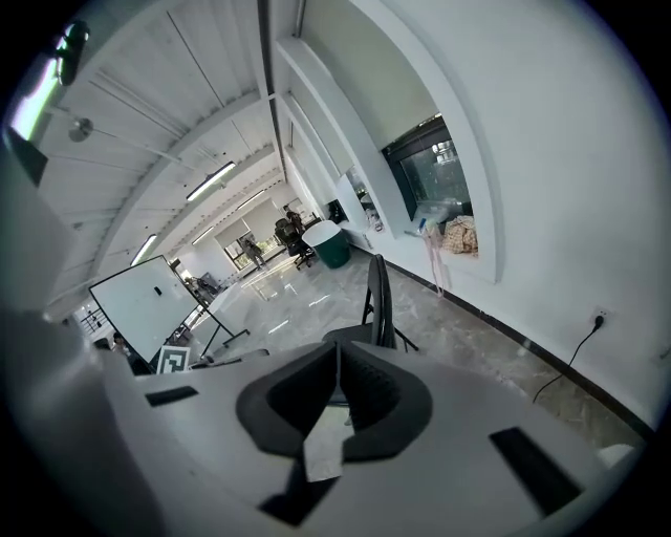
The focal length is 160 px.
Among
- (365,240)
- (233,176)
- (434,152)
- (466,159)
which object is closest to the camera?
(466,159)

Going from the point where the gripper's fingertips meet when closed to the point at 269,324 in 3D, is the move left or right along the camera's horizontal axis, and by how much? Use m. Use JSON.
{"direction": "left", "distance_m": 0.984}

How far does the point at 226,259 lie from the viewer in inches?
168.89

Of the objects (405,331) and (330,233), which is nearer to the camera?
(405,331)

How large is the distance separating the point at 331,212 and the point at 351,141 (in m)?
2.650

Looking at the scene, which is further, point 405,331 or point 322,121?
point 322,121

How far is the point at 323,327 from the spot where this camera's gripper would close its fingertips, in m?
1.587

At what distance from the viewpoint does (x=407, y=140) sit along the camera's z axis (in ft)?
2.846

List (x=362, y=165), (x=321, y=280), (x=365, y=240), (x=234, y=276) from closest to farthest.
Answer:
(x=362, y=165) < (x=365, y=240) < (x=321, y=280) < (x=234, y=276)

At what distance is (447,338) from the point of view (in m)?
0.841

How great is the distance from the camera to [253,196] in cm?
415.1

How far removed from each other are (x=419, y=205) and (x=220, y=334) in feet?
10.769

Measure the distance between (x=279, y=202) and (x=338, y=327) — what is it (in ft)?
14.037

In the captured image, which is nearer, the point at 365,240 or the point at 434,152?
the point at 434,152

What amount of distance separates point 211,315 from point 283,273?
2.216 m

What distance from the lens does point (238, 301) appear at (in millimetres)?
3028

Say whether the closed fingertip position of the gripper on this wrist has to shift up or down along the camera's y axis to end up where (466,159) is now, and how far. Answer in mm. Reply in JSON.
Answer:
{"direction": "up", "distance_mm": 452}

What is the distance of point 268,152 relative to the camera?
3.214 m

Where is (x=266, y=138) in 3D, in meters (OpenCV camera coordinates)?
(-1.554, -2.799, 2.826)

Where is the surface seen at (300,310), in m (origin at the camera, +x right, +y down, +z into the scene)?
(-0.494, 0.638, 2.091)

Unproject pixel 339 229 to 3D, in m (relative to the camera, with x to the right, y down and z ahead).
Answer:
(0.044, -0.591, 2.617)

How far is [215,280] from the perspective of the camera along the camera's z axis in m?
4.330

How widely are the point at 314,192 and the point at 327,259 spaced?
6.475ft

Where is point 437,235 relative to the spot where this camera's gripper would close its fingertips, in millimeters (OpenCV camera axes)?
(645, -236, 788)

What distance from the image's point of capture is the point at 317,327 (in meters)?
1.621

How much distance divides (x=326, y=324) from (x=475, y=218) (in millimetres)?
1512

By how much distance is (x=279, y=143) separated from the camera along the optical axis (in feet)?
9.823
